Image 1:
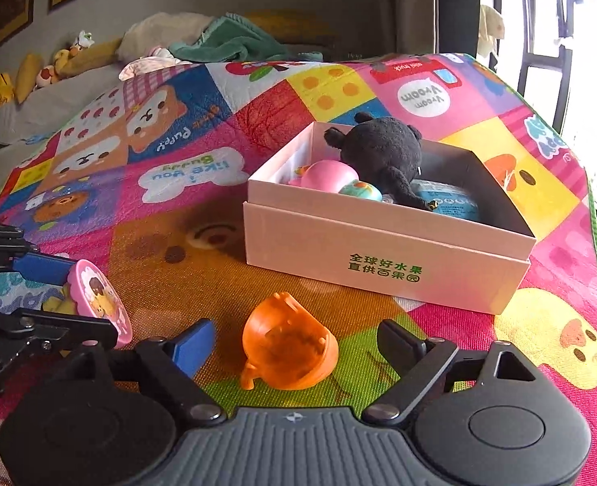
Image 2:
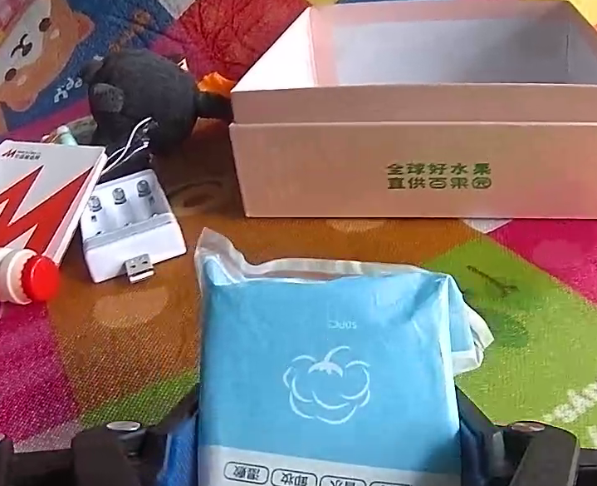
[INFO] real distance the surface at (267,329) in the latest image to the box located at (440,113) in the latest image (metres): 0.18
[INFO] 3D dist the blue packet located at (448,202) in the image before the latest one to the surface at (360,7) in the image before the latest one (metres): 1.00
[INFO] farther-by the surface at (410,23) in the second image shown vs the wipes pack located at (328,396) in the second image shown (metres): 0.32
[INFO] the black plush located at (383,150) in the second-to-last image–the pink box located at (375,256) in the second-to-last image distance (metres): 0.11
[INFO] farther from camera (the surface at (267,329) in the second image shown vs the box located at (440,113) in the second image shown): box located at (440,113) in the second image shown
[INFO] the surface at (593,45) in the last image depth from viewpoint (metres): 0.34
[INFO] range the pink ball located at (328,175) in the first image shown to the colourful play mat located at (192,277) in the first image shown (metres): 0.13
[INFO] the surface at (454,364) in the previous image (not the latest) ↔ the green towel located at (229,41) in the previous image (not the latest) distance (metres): 1.02
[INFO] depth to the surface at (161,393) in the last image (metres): 0.22
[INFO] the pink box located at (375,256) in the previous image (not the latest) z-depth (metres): 0.19
